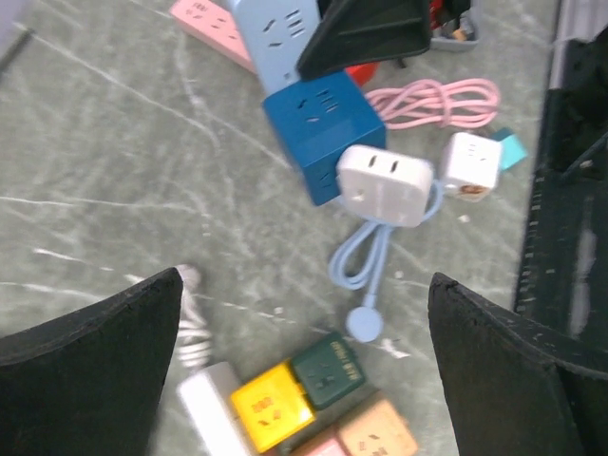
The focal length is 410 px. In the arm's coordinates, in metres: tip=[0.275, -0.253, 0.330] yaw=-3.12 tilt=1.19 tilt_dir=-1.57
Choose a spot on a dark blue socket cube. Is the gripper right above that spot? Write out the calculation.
Dark blue socket cube: at (321, 114)
Spot straight below the gripper: (303, 333)
Error right in the image ≈ 0.008 m
Error up in the image ≈ 0.115 m
Image right, in the arm's axes = (cos(yaw), sin(yaw)) = (cos(-3.12), sin(-3.12)) = (-1.000, -0.022)
Image up, in the arm's axes = (-sin(yaw), cos(yaw)) = (0.022, -1.000)
Move = error right × image right + error up × image up = 0.008 × (-1.000, -0.022) + 0.115 × (0.022, -1.000) = (-0.005, -0.115) m
New position = tip + move = (0.275, -0.253) + (-0.005, -0.115) = (0.270, -0.368) m
Distance to move = √((-0.005)² + (-0.115)²) = 0.115 m
Lined up (within 0.02 m)? 0.115 ≥ 0.02, so no
